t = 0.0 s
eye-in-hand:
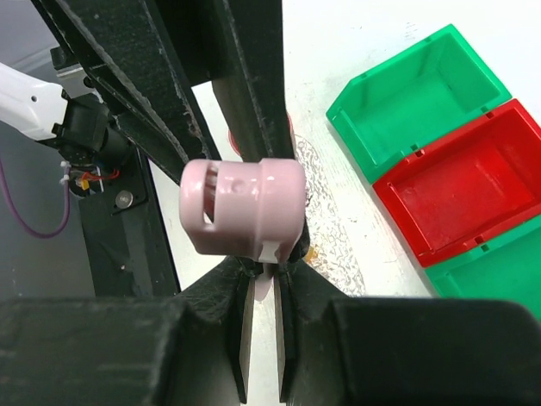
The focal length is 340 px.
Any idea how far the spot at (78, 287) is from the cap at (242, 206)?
roughly 57.4 cm
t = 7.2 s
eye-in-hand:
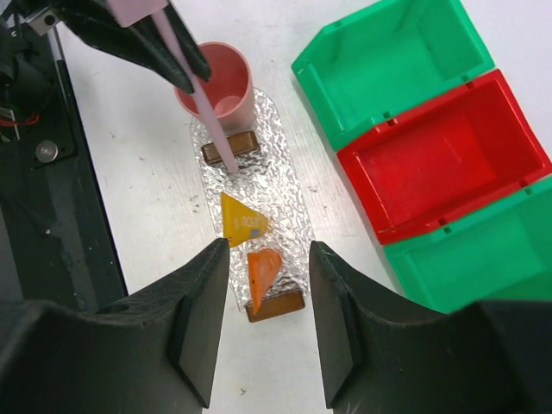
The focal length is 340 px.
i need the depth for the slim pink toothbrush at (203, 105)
roughly 20.7 cm
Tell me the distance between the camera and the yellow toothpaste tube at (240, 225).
roughly 29.4 cm
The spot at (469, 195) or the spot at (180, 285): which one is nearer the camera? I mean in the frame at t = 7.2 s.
the spot at (180, 285)
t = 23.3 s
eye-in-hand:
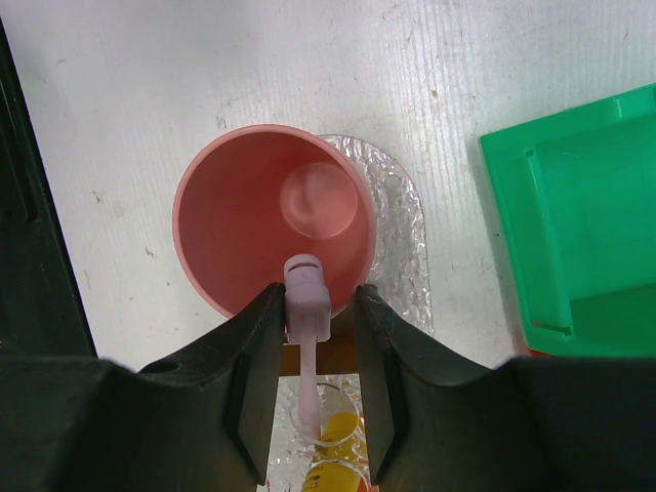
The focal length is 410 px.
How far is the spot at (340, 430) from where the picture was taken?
roughly 23.7 cm
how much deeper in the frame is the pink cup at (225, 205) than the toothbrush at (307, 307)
roughly 4.7 cm
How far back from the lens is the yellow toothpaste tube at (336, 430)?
roughly 23.8 cm
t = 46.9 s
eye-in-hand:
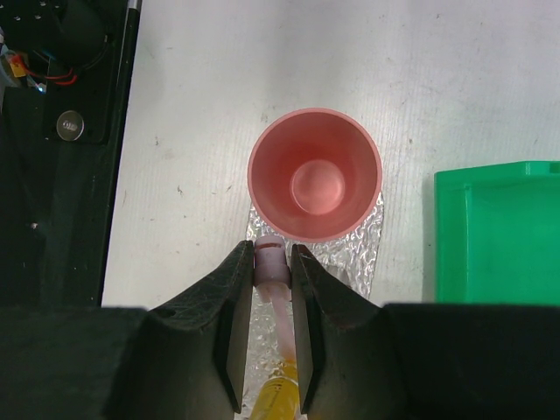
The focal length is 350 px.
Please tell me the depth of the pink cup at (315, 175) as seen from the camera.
roughly 30.4 cm
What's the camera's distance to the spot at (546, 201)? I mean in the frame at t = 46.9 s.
roughly 27.9 cm
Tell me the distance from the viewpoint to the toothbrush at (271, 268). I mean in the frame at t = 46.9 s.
roughly 13.4 cm
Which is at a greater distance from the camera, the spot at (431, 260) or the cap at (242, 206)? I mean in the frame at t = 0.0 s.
the spot at (431, 260)
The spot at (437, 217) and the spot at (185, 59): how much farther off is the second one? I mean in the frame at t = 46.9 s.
roughly 6.1 cm
